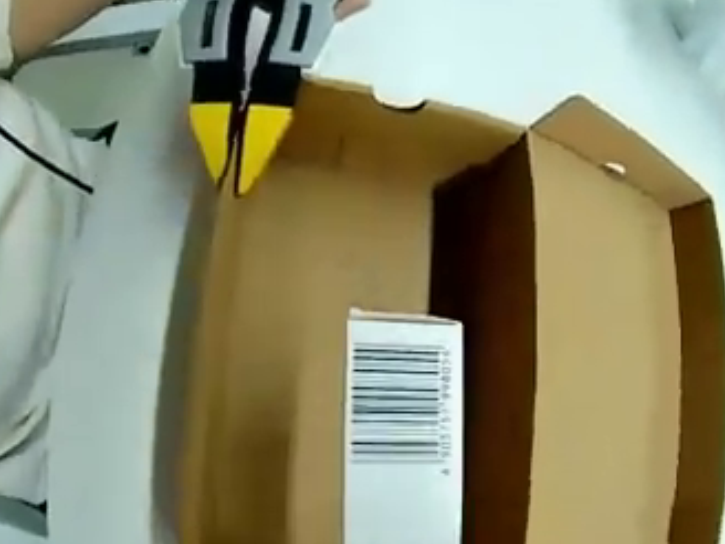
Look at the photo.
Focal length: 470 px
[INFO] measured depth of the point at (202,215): 294 mm
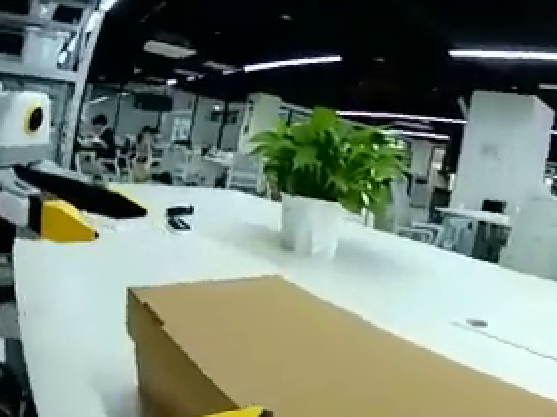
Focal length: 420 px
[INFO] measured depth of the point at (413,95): 5114 mm
